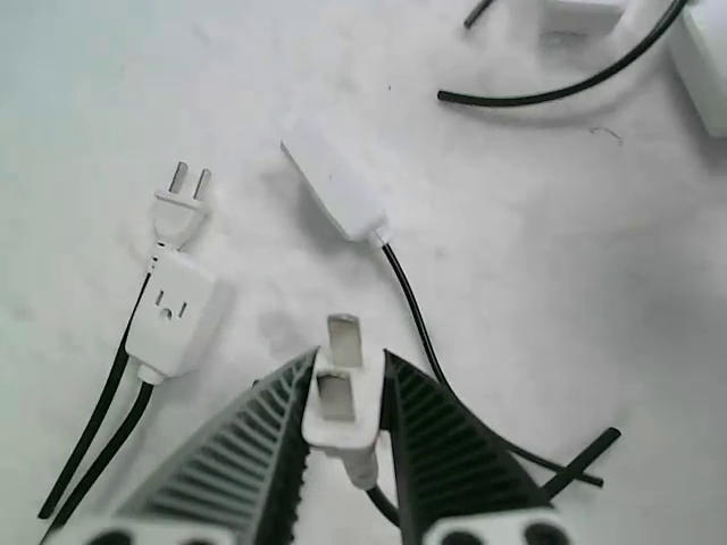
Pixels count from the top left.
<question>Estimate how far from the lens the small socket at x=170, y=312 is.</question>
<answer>21.8 cm</answer>
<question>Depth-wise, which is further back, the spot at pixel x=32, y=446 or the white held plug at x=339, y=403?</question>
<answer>the spot at pixel x=32, y=446</answer>
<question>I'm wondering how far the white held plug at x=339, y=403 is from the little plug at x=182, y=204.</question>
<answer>15.9 cm</answer>
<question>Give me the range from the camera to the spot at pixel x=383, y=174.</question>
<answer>22.2 cm</answer>
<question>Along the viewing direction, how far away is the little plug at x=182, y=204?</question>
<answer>23.1 cm</answer>
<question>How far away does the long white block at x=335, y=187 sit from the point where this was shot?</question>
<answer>21.9 cm</answer>
